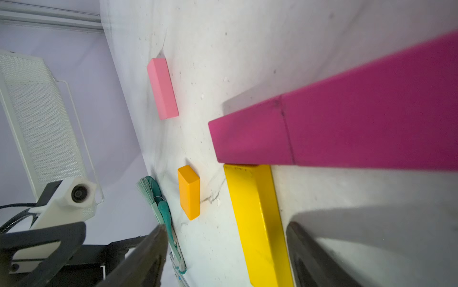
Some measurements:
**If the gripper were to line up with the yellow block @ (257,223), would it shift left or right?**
right

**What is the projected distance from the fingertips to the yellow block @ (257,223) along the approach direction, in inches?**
about 0.3 in

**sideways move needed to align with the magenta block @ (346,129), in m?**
right 0.039 m

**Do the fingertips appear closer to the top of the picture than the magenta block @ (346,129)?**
no

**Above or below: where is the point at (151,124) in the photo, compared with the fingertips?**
above

